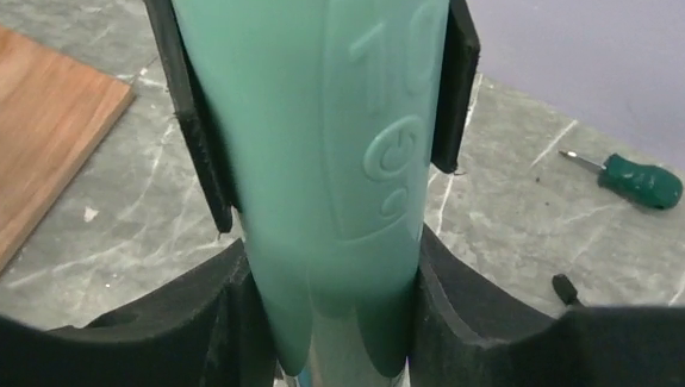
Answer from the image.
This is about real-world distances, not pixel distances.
The estimated distance from the spot at pixel <379, 89> to the spot at pixel <375, 316> is 1.9 in.
The spot at pixel <167, 5> lies at a distance from the spot at pixel <353, 38> of about 1.1 in.
From the viewpoint of this photo, the spot at pixel <375, 316> is 3.9 in away.
In this image, the depth of the spot at pixel <353, 38> is roughly 2.3 in.
The extra depth of the spot at pixel <31, 183> over the spot at pixel <167, 5> is 12.3 in.
In the real scene, the spot at pixel <278, 124> and the spot at pixel <31, 183> are separated by 15.1 in, point to point.
The spot at pixel <278, 124> appears at a camera distance of 2.6 in.
The spot at pixel <379, 89> lies at roughly 2.6 in from the camera.
